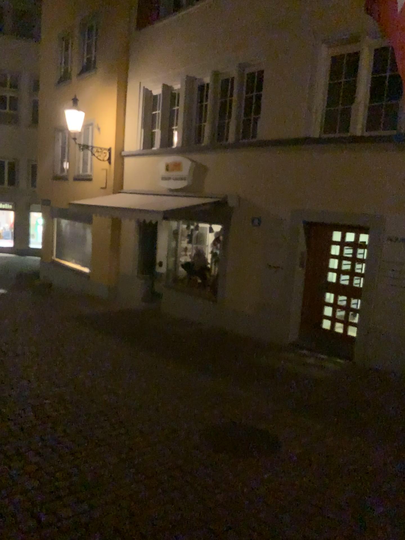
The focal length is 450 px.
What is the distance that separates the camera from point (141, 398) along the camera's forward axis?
4.75 m

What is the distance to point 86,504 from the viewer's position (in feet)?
9.27

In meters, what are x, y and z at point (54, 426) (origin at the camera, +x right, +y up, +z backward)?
(-1.27, -1.40, -3.92)

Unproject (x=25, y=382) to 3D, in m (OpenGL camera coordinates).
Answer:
(-1.94, -1.30, -4.99)

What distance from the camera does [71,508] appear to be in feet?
9.10

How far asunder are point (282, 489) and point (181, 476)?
721mm

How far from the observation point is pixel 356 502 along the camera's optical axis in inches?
123

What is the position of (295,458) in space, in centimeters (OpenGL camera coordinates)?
(76, -158, -369)

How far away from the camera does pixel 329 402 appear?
16.4 feet

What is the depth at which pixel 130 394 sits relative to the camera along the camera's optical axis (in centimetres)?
485

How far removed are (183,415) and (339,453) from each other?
1.46 m

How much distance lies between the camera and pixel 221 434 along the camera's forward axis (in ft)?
13.2

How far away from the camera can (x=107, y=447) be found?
361cm

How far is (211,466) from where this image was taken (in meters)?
3.44
